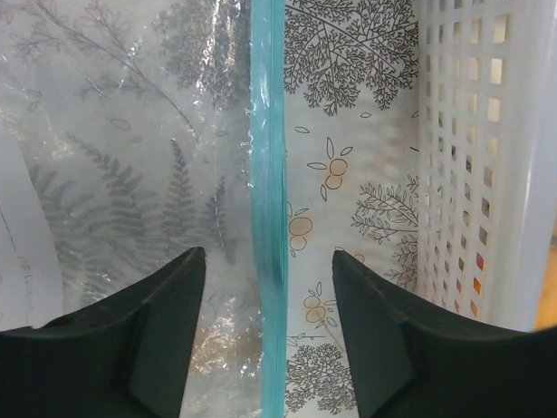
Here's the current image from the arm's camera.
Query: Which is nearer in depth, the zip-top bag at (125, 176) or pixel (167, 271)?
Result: pixel (167, 271)
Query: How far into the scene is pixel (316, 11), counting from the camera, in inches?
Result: about 6.0 in
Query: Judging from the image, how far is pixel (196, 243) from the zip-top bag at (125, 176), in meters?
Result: about 0.047 m
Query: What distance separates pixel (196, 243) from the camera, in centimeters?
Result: about 18.0 cm
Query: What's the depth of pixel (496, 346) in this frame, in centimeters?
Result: about 4.3 cm
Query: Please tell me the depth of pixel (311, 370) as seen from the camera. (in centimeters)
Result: about 23.1 cm
